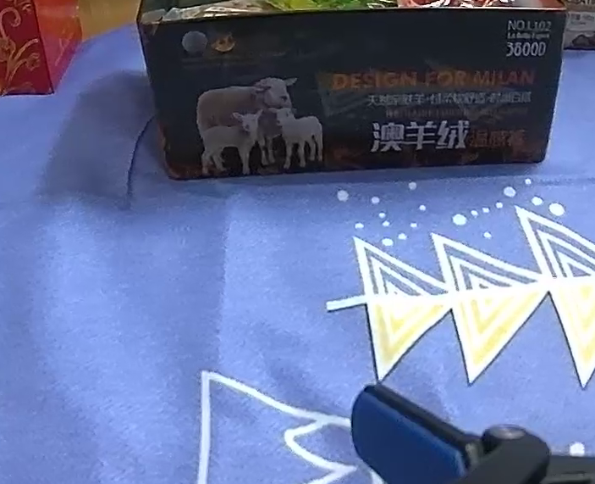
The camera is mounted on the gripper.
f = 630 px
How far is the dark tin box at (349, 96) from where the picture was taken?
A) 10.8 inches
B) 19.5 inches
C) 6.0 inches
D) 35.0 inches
A)
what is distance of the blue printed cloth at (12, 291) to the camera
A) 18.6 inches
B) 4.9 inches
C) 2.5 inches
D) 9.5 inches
D)
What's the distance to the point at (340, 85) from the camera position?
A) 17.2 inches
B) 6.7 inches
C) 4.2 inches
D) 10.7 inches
D)
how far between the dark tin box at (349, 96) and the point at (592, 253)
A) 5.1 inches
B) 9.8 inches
A)
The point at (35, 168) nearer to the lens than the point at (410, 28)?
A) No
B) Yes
A)
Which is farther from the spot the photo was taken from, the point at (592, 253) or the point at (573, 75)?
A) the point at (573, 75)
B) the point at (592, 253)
A)
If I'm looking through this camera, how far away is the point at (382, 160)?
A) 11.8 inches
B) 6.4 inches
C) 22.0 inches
A)
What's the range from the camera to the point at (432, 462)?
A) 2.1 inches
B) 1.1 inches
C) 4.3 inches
C)
